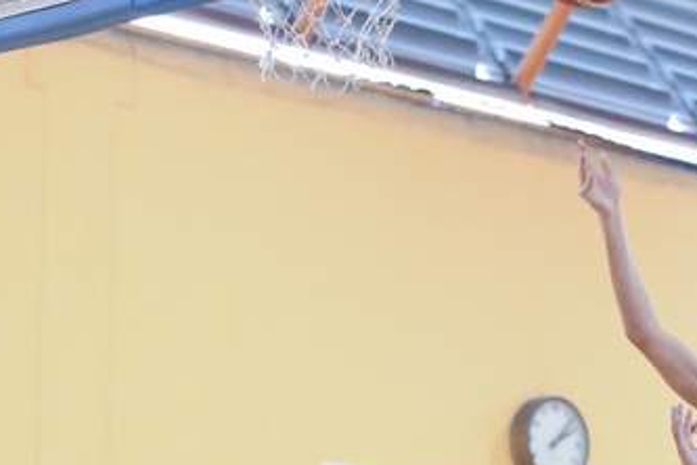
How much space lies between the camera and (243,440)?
894cm

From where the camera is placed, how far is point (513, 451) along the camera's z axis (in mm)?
9730

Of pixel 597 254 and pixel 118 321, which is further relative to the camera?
pixel 597 254

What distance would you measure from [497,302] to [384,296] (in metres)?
0.58

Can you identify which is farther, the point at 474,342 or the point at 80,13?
the point at 474,342

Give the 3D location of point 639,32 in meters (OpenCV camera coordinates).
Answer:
(1.27, -0.88, 10.77)

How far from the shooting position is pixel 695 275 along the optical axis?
10.6 meters

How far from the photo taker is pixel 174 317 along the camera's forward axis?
8.84 meters

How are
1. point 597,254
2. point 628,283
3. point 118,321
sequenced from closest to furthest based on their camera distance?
1. point 628,283
2. point 118,321
3. point 597,254

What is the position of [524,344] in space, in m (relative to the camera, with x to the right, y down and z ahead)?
(0.71, 0.46, 9.91)

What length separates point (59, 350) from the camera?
8.50 metres

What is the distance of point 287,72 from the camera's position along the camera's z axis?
364 inches

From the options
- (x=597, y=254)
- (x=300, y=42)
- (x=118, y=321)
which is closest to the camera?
(x=300, y=42)

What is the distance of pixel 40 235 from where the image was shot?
8543 millimetres

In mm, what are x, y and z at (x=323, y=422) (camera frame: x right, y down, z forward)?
(-95, 717, 9199)

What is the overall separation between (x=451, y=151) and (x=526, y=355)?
879 mm

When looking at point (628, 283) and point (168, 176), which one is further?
point (168, 176)

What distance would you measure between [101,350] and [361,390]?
1204 millimetres

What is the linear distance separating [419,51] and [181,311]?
164 cm

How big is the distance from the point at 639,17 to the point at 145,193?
9.59 ft

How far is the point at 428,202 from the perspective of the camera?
9.74 metres

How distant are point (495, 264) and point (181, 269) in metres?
1.57

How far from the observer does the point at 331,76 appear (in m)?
9.66
